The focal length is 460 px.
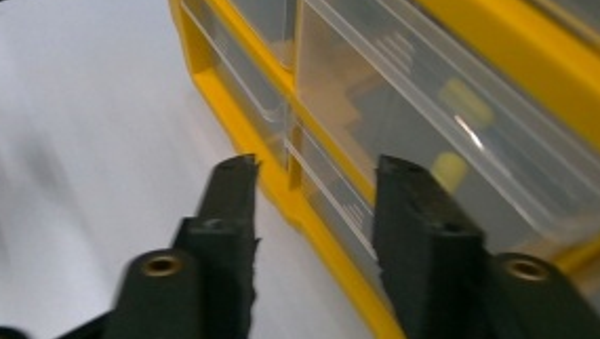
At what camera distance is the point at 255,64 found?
9.01 inches

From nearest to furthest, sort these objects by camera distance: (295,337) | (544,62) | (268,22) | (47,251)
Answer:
(544,62) < (268,22) < (295,337) < (47,251)

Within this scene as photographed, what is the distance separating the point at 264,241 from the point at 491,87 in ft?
0.68

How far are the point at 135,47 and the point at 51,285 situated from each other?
209 millimetres

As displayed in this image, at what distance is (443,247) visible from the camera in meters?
0.07

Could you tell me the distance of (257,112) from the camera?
0.982 feet

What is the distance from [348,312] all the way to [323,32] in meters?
0.17

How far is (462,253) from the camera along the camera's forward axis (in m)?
0.07

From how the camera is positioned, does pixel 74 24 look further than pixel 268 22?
Yes

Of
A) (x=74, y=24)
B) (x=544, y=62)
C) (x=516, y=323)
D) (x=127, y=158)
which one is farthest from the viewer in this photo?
(x=74, y=24)

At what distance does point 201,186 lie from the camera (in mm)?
318

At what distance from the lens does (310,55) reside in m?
0.19

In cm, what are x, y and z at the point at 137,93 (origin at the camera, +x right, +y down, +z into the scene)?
(-13.1, -6.1, 35.9)

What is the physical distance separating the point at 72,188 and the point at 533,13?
303 mm

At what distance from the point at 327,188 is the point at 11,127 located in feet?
0.88

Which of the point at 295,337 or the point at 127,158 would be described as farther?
the point at 127,158

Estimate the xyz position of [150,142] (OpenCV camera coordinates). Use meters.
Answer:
(-0.112, -0.021, 0.336)

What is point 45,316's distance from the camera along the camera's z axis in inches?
10.46

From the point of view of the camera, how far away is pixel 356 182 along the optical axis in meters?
0.19

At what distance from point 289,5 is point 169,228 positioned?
0.18 m

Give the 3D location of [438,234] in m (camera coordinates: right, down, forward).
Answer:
(0.022, 0.010, 0.074)

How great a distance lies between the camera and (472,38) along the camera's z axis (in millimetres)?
105

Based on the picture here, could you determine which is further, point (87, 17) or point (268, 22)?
point (87, 17)
